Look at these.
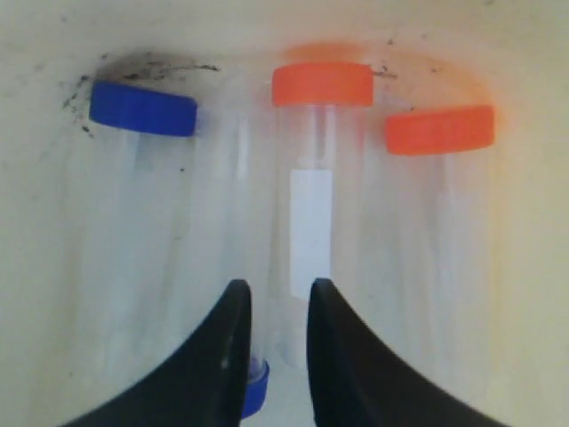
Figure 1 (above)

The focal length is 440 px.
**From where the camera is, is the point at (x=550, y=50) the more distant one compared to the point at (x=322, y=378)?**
Yes

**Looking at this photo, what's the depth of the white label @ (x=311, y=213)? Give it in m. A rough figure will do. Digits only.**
0.17

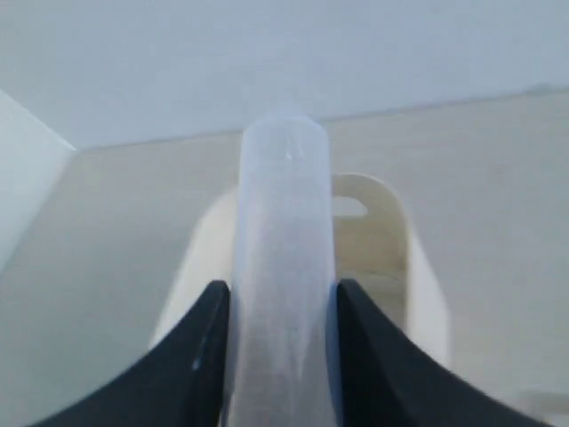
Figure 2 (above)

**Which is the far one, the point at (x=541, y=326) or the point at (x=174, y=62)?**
point at (x=174, y=62)

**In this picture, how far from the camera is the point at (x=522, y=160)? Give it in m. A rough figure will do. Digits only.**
0.41

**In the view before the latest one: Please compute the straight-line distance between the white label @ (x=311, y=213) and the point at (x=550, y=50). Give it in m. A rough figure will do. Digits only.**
0.11

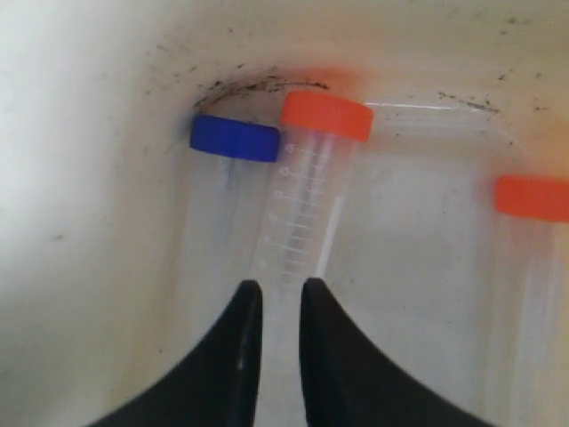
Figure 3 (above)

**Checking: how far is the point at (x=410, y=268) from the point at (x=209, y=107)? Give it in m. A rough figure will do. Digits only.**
0.11

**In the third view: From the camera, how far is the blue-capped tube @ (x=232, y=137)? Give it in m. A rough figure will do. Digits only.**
0.17

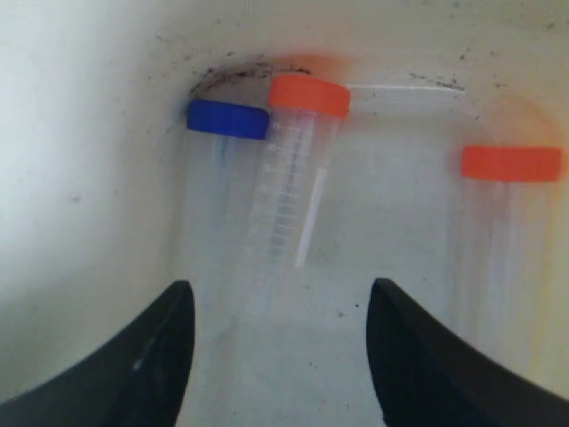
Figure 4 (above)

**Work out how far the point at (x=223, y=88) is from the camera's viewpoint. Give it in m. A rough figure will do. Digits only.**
0.19

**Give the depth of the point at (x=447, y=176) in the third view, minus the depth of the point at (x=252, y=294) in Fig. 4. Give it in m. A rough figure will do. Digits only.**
-0.03

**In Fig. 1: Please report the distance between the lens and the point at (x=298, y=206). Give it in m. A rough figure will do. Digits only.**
0.17

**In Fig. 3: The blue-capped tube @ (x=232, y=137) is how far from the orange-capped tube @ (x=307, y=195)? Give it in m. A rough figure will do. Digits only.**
0.04

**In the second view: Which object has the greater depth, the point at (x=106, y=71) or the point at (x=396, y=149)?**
point at (x=106, y=71)

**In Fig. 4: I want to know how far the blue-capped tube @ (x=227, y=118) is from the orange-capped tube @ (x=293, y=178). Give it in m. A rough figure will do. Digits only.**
0.04

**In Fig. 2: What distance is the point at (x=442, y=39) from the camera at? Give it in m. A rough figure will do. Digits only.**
0.43

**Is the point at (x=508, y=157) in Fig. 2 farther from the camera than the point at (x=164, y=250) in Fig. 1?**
Yes

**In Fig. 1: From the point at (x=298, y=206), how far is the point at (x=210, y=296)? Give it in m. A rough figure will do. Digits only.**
0.05

